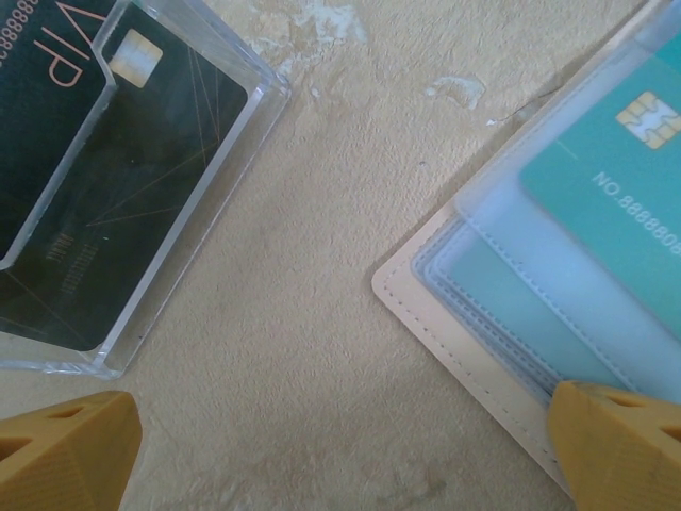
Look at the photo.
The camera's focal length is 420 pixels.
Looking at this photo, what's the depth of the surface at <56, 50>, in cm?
around 9.3 cm
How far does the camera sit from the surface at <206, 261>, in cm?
around 12.6 cm
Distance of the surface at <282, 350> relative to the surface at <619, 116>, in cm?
around 10.3 cm
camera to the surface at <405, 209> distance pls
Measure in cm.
around 11.3 cm
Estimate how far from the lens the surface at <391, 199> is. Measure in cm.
around 11.4 cm
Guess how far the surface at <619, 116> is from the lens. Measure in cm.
around 9.6 cm
